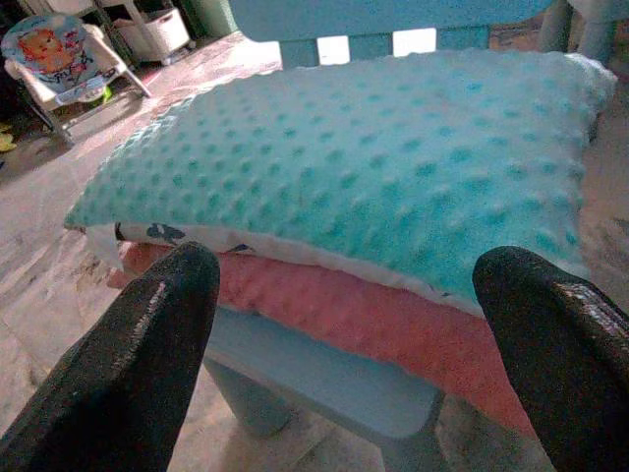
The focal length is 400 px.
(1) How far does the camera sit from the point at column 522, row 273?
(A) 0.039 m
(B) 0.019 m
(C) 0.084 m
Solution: C
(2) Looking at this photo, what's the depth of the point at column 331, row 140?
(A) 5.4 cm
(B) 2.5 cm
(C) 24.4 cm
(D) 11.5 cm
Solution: C
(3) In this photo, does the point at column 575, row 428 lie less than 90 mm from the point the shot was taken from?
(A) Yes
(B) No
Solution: A
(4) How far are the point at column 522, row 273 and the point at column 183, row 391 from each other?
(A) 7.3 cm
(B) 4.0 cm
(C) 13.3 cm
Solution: A
